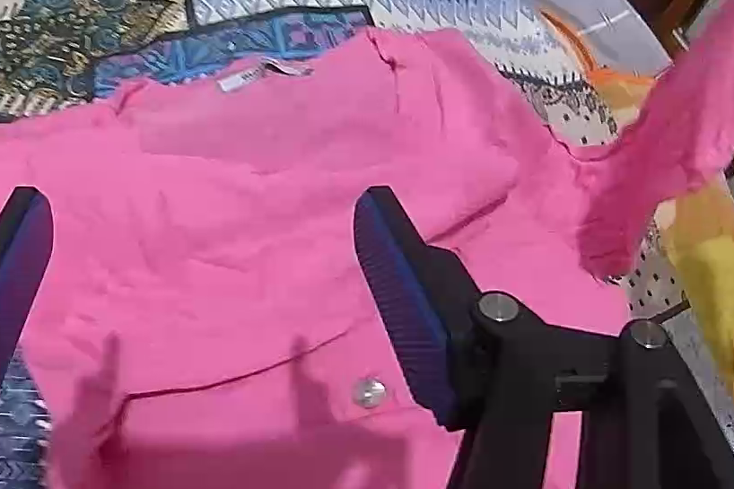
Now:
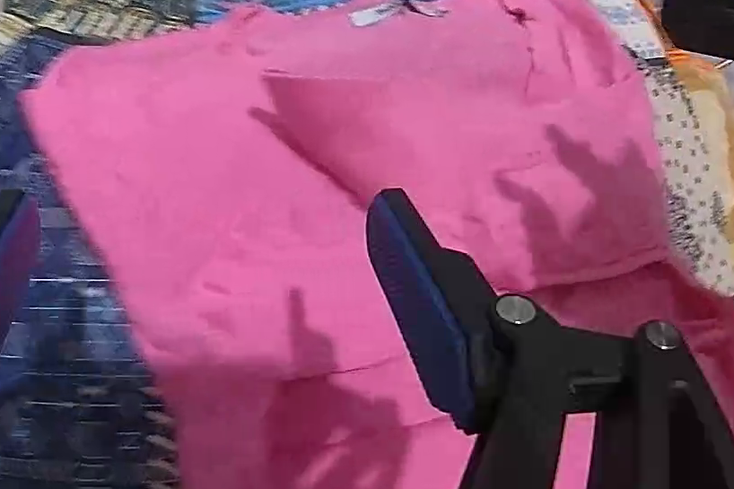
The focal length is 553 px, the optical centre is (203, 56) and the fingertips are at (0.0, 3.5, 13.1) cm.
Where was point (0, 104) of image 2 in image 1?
out of view
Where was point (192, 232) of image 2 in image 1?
[67, 273]
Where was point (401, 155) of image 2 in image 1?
[248, 204]
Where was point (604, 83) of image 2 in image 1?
[481, 121]
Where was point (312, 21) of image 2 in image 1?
[191, 90]
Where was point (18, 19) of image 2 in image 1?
out of view
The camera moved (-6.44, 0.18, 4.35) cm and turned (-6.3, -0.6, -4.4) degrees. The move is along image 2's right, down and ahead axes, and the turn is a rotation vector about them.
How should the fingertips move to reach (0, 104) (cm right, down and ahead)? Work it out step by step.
Same point in image 1: out of view, so can't triangulate
Estimated depth ≈ 26.8 cm
Right of the camera ≈ -10.4 cm
Down from the camera ≈ 2.4 cm
From the fingertips = (right, down, depth) - fingertips = (-10.4, 2.4, 26.8) - (0.0, 3.5, 13.1) = (-10.4, -1.1, 13.7) cm
Is that point where the fingertips would close? no
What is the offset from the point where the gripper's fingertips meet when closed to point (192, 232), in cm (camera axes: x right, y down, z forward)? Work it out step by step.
Same point in image 1: (67, 273)
Lens distortion: too large to triangulate
Estimated depth ≈ 21.0 cm
Right of the camera ≈ -0.4 cm
Down from the camera ≈ 6.9 cm
From the fingertips = (right, down, depth) - fingertips = (-0.4, 6.9, 21.0) - (0.0, 3.5, 13.1) = (-0.4, 3.4, 7.9) cm
Is that point where the fingertips would close? no
